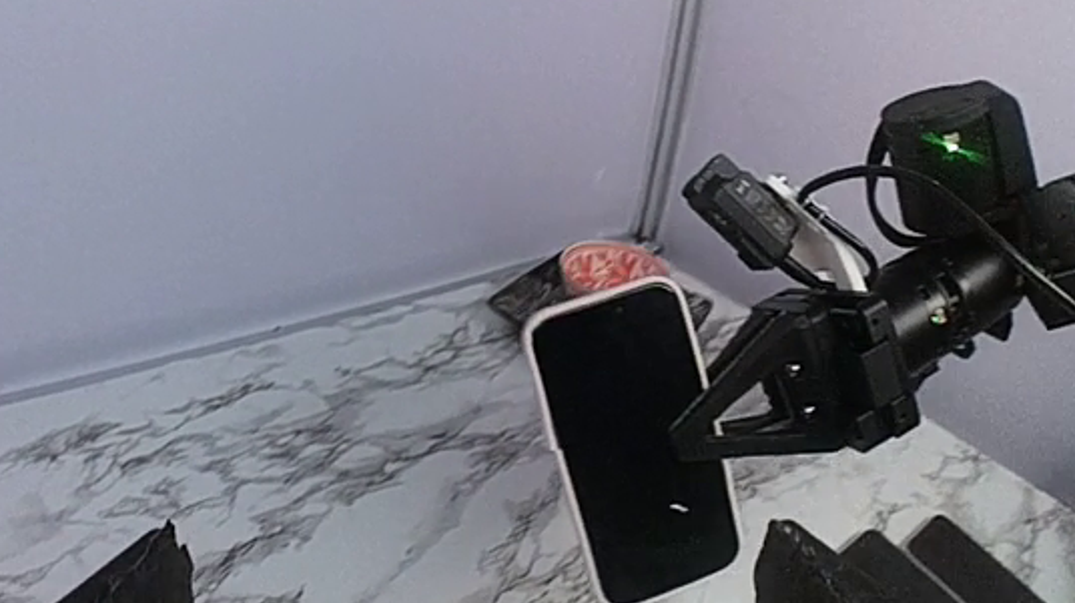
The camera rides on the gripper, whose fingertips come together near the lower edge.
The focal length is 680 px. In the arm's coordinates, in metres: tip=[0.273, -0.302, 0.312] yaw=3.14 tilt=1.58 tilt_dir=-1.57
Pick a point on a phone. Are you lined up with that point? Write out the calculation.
Phone: at (616, 361)
Where the gripper would land if lowered straight down: below the picture
Error right in the picture ≈ 0.074 m
Error up in the picture ≈ 0.174 m
Picture right, in the arm's axes = (cos(yaw), sin(yaw)) = (cos(3.14), sin(3.14)) = (-1.000, 0.002)
Picture up, in the arm's axes = (-sin(yaw), cos(yaw)) = (-0.002, -1.000)
Move = error right × picture right + error up × picture up = 0.074 × (-1.000, 0.002) + 0.174 × (-0.002, -1.000) = (-0.074, -0.174) m
Goal = tip + move = (0.273, -0.302) + (-0.074, -0.174) = (0.199, -0.476) m
Length of the move = √((-0.074)² + (-0.174)²) = 0.189 m
Lined up (within 0.02 m)? 0.189 ≥ 0.02, so no
